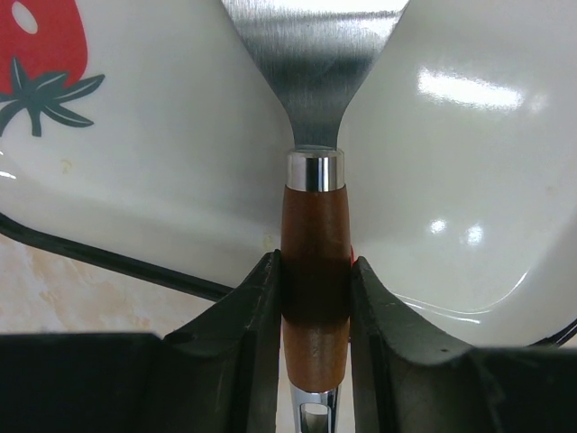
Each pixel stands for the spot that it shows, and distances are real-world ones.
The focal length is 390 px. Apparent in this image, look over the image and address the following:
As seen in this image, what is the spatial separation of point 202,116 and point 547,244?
140 millimetres

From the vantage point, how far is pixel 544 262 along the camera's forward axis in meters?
0.148

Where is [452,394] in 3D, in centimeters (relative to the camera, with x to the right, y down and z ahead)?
(1.7, 1.9, 3.9)

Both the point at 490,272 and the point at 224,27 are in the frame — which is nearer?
the point at 224,27

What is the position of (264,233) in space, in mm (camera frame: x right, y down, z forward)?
(-10, 7, 163)

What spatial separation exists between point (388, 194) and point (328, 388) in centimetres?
7.4

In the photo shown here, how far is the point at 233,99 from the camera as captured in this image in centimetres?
13.9

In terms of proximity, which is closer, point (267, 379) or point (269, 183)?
point (267, 379)

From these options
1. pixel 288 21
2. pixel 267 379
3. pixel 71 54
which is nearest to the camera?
pixel 267 379

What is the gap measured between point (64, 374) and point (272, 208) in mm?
126

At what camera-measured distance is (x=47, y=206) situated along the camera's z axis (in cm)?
17.2

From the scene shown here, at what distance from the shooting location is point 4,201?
0.169 metres

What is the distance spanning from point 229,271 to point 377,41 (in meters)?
0.110

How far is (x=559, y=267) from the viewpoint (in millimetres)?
147

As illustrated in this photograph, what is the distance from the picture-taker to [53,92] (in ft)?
0.490

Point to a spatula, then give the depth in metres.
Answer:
(314, 234), 0.126 metres

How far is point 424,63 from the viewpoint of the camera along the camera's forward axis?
0.403 ft

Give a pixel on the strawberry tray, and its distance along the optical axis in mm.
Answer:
[151, 199], 165 mm

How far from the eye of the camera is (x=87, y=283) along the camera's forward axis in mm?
200
